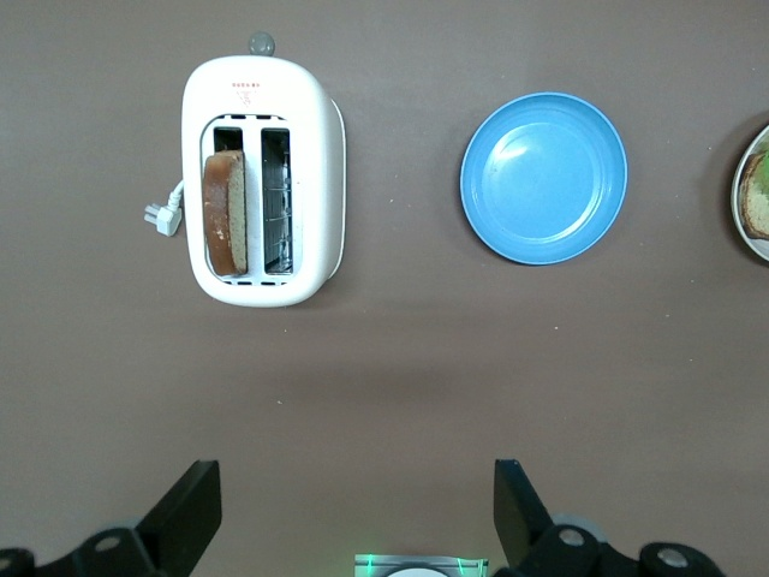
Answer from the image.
Width-wise, the round blue plate near (543, 183) comes in at 19.7 cm.
The camera sees the round blue plate near (543, 183) at a depth of 56.4 cm.
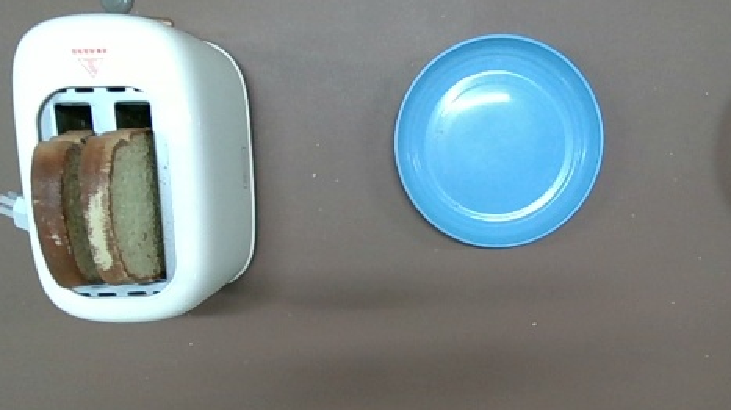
The camera sees the bread slice near (119, 185) at a depth of 39.0 cm.
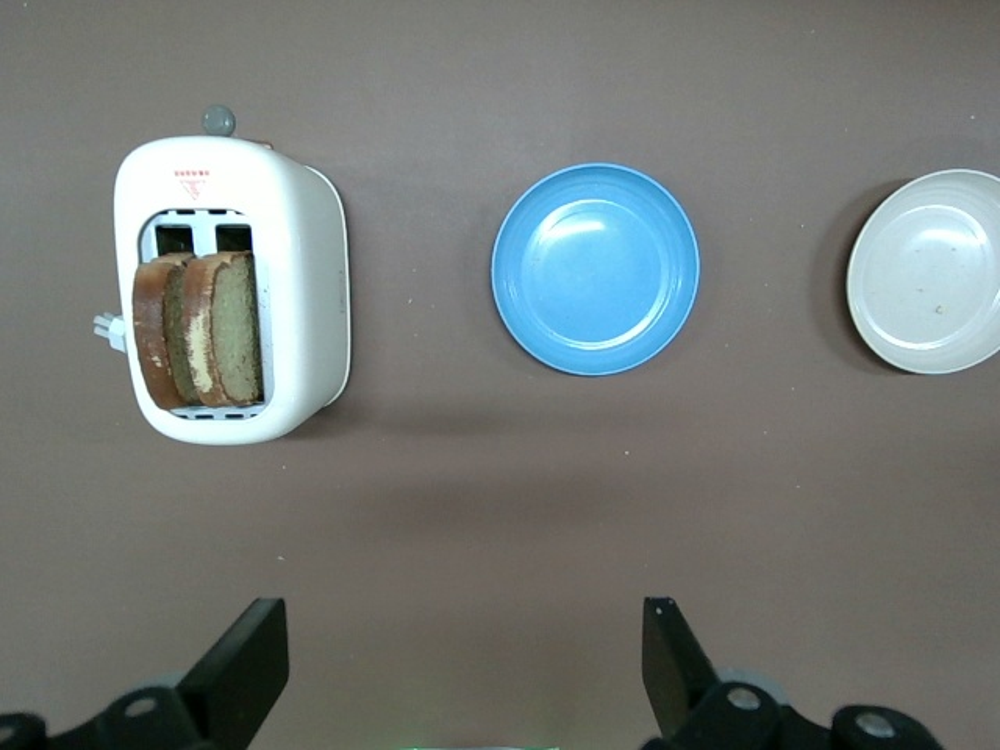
The camera sees the white toaster near (199, 194) at a depth of 41.5 cm.
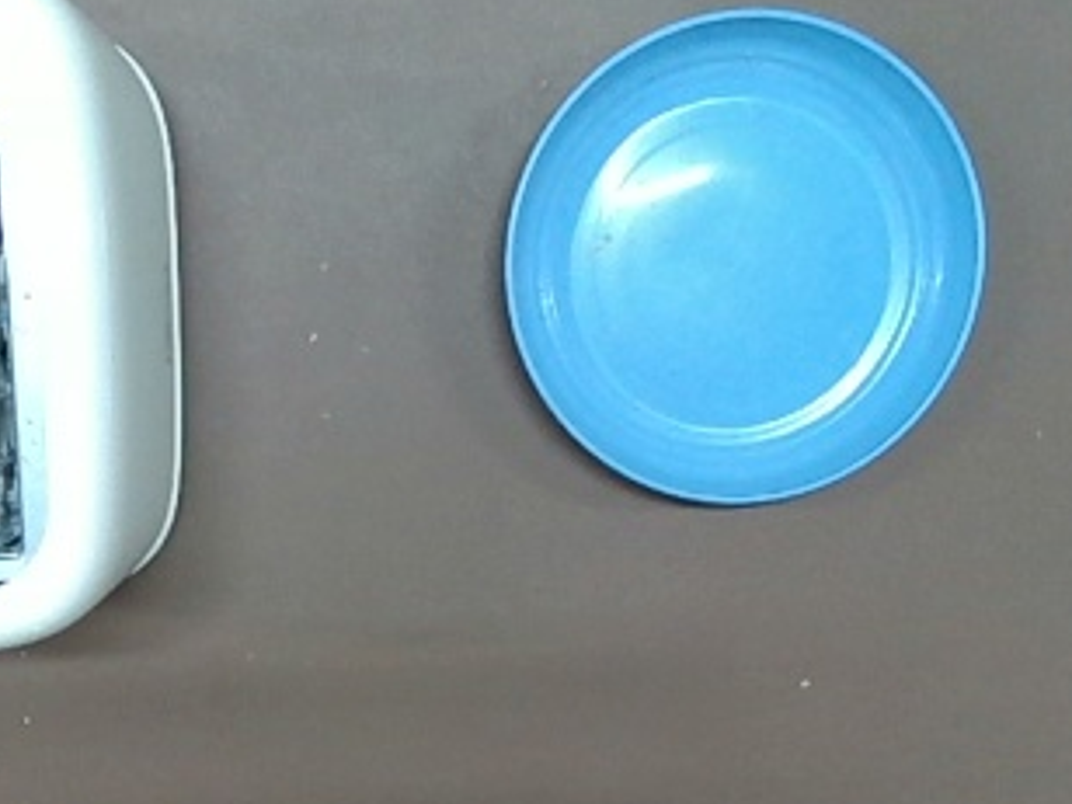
The camera sees the round blue plate near (750, 221) at a depth of 56.5 cm.
